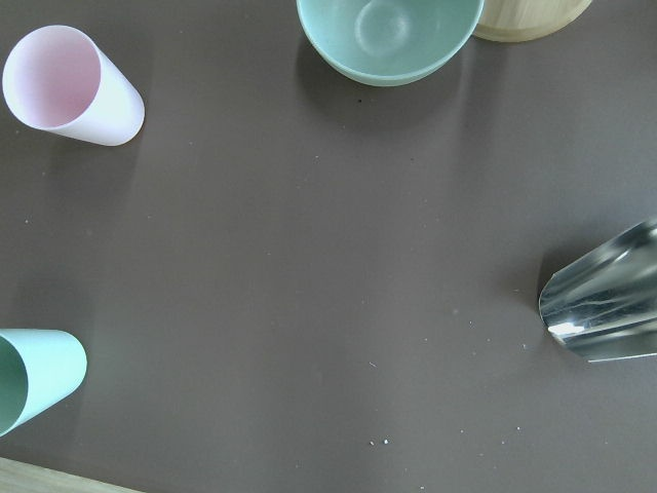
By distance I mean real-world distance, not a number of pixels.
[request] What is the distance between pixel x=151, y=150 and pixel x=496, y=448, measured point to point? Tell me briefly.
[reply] Approximately 37.2 cm.
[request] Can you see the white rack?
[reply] no
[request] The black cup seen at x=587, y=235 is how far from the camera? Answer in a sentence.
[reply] I don't see the black cup anywhere in the frame.
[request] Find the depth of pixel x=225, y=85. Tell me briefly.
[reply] 40.6 cm or so.
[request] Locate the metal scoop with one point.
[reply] x=605, y=303
